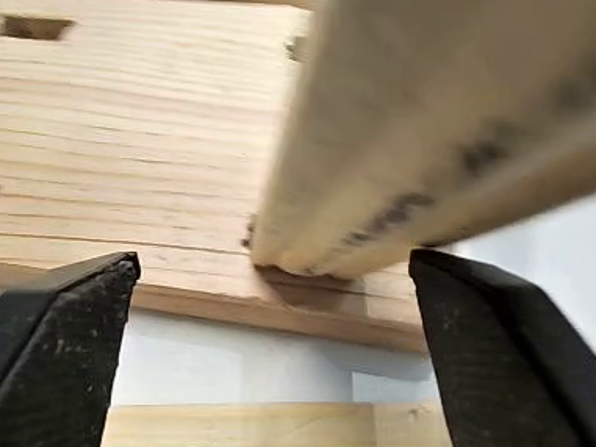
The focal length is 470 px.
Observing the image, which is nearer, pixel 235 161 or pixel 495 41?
pixel 495 41

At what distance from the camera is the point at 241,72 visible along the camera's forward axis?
183 mm

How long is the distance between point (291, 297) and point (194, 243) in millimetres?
36

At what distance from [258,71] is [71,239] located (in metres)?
0.094

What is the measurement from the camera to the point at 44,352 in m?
0.061

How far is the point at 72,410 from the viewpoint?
0.225 feet

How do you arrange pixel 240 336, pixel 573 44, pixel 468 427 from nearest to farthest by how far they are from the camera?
pixel 573 44 → pixel 468 427 → pixel 240 336

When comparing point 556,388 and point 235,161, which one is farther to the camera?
point 235,161

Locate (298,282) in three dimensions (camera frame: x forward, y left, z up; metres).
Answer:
(0.146, 0.000, -0.018)

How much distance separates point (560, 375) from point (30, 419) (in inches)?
2.58

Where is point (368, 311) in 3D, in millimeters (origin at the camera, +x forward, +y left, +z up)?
(143, -21, -26)

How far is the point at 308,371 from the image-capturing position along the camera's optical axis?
153 mm

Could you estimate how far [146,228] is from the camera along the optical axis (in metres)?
0.150

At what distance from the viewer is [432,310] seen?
88mm

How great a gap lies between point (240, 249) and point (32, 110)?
0.321 feet

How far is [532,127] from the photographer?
0.187 feet

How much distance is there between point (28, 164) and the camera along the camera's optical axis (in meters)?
0.159

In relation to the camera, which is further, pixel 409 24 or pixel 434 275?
pixel 434 275

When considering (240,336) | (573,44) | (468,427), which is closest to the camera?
(573,44)

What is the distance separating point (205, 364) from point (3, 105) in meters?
0.123

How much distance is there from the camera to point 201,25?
0.643 feet

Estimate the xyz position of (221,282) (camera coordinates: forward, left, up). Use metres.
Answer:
(0.144, 0.024, -0.018)

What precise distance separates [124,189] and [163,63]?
0.059m
